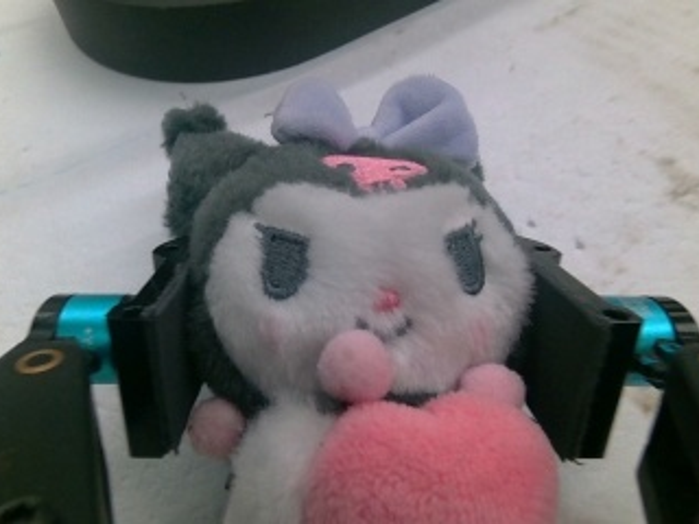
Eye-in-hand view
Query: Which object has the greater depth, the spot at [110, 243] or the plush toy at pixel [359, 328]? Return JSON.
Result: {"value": "spot at [110, 243]"}
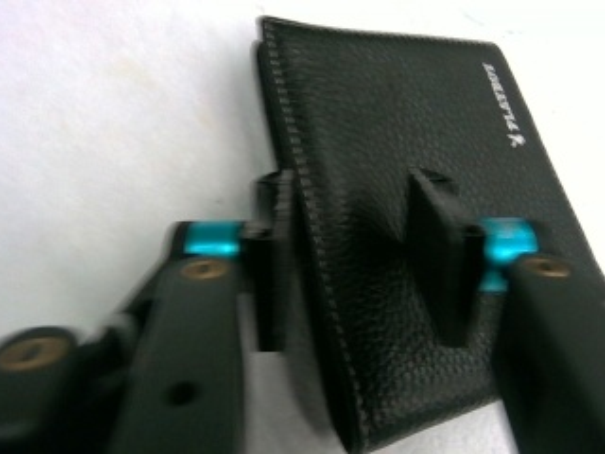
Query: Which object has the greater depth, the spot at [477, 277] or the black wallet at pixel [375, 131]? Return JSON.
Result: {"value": "black wallet at pixel [375, 131]"}
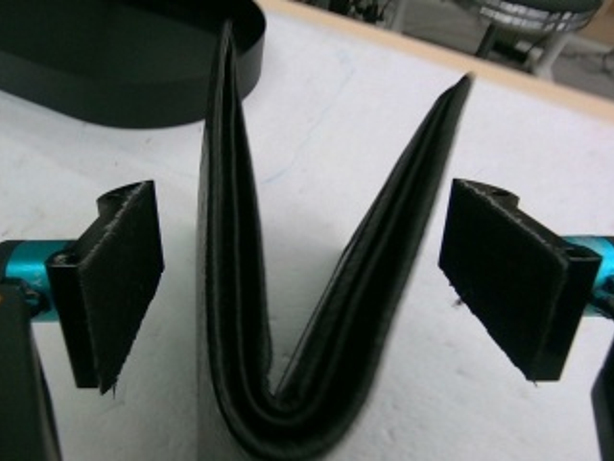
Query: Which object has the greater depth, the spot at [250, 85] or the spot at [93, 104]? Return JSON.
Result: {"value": "spot at [250, 85]"}
